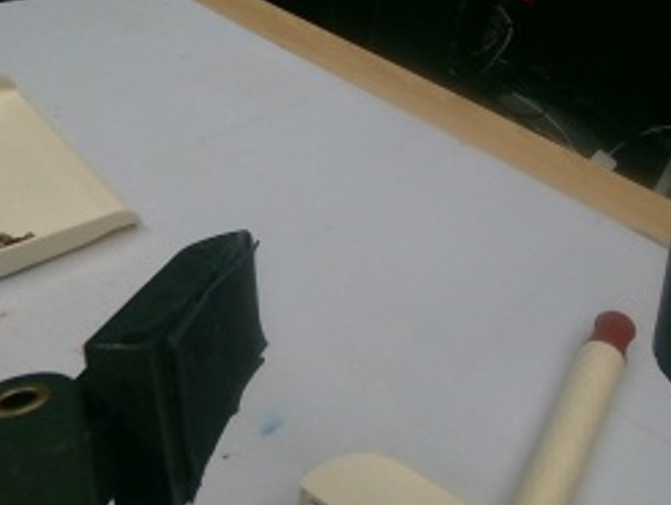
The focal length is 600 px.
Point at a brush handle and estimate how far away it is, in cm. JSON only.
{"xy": [549, 484], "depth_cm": 23.9}
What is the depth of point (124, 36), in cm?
49.7
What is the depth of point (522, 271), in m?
0.357
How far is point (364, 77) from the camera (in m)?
0.549
